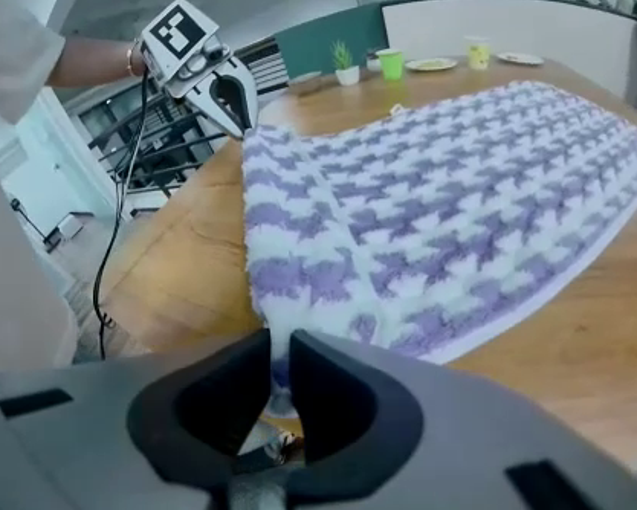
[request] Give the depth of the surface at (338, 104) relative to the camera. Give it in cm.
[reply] 45.5 cm
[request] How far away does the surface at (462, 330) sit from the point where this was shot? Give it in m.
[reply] 0.135 m
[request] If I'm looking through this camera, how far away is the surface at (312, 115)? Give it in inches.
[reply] 17.6 in
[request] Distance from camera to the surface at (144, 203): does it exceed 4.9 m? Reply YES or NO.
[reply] NO
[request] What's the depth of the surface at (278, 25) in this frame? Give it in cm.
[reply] 353.1 cm
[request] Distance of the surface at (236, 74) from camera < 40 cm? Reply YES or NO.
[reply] YES
